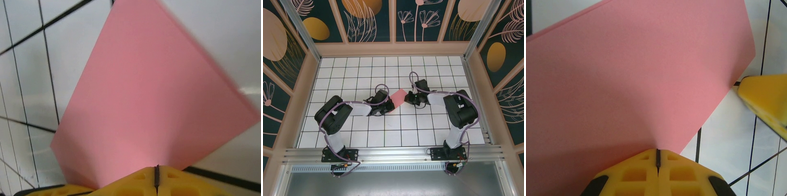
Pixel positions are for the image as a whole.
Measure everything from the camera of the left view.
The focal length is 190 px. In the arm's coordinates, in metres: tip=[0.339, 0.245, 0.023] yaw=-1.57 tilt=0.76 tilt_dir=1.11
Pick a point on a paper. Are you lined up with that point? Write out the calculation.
Paper: pixel (148, 101)
Going straight down, the gripper lands at: (170, 169)
Error right in the image: about -0.013 m
Error up in the image: about 0.036 m
Image right, in the arm's axes = (cos(yaw), sin(yaw)) = (cos(-1.57), sin(-1.57)) = (0.001, -1.000)
Image up, in the arm's axes = (-sin(yaw), cos(yaw)) = (1.000, 0.001)
Move = error right * image right + error up * image up = -0.013 * (0.001, -1.000) + 0.036 * (1.000, 0.001) = (0.036, 0.013) m
Goal = tip + move = (0.339, 0.245) + (0.036, 0.013) = (0.375, 0.258) m
Distance to move = sqrt(0.036^2 + 0.013^2) = 0.038 m
Lined up (within 0.02 m)? 0.038 >= 0.02, so no
